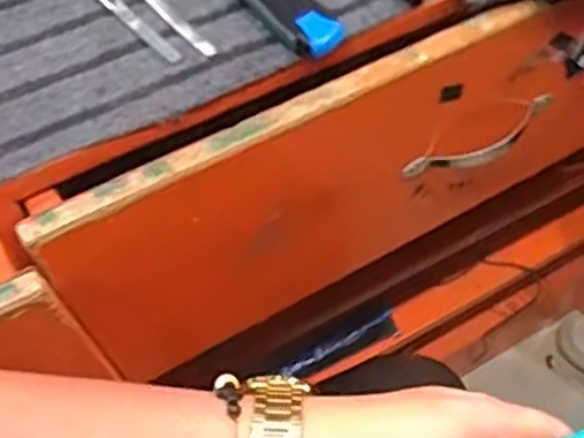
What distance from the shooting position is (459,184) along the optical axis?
2.101 feet

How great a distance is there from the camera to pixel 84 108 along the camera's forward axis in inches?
20.01

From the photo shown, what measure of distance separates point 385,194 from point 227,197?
0.460 feet

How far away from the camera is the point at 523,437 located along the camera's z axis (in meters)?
0.356

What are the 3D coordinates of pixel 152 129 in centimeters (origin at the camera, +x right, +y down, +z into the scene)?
(-7.7, -5.0, 50.2)

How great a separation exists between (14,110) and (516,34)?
1.027 ft

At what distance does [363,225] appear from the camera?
2.010 ft

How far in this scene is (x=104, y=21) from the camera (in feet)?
1.798

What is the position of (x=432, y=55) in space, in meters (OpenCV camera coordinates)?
(0.092, -0.102, 0.511)

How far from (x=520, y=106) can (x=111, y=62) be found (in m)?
0.288

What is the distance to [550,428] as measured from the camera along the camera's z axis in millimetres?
364

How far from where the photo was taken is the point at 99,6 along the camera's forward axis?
55.6 cm

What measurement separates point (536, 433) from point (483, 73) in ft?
0.903

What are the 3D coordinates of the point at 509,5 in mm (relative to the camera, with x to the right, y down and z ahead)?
(145, -139, 520)

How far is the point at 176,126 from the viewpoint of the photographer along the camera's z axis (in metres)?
0.504

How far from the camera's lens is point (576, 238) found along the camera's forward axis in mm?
990
